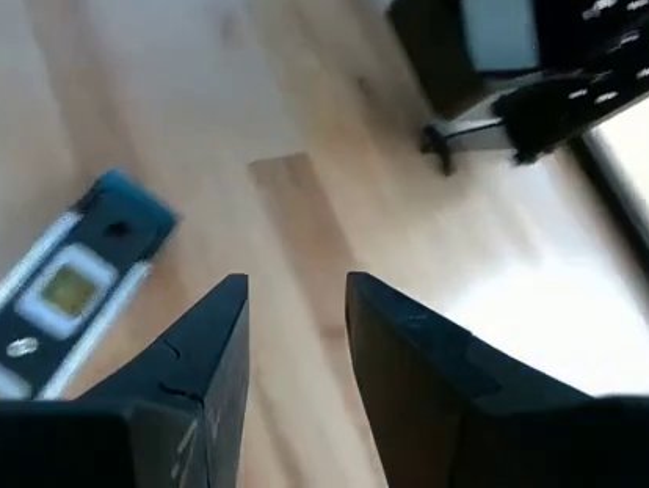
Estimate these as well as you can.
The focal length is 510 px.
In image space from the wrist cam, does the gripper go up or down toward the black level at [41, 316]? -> down
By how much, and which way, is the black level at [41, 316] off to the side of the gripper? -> left: 0.088 metres
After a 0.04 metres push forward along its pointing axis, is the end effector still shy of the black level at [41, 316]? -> yes
